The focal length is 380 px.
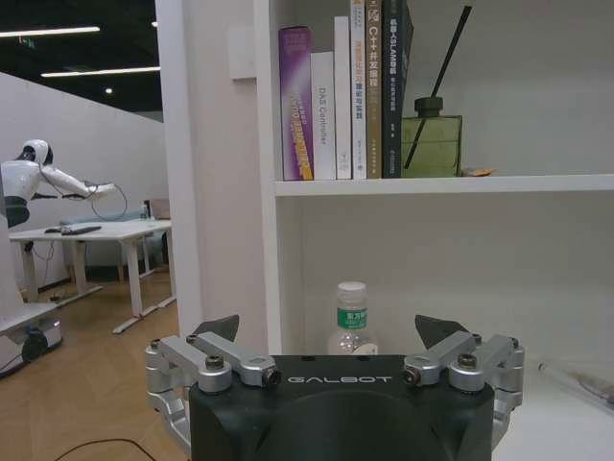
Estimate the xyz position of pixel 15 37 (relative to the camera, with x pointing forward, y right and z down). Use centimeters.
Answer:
(565.5, -439.2, -297.2)

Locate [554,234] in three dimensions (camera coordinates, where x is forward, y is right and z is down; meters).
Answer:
(0.667, 0.441, -0.001)

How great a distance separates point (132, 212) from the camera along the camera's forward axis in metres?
4.233

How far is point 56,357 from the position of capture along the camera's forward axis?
7.923ft

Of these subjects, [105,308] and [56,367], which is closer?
[56,367]

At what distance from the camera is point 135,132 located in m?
5.244

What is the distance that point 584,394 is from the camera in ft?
1.901

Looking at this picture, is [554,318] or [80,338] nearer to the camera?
[554,318]

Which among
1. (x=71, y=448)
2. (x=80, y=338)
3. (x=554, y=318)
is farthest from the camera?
(x=80, y=338)

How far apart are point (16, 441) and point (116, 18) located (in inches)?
217.52

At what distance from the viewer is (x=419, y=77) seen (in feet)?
2.150

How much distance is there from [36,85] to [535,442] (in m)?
4.731

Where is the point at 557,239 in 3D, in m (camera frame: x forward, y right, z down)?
(0.668, 0.446, 0.007)

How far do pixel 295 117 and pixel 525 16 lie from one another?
1.455ft

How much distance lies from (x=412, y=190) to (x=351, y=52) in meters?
0.199

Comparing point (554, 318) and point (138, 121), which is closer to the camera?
point (554, 318)

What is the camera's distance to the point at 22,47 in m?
5.692

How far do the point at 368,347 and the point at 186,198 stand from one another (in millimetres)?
450

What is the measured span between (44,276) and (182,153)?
13.222 ft

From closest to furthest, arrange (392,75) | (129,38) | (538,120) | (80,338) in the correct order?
(392,75), (538,120), (80,338), (129,38)

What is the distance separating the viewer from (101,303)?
346.1cm

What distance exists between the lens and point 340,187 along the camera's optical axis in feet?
1.522

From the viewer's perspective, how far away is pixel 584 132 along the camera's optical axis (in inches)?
25.11
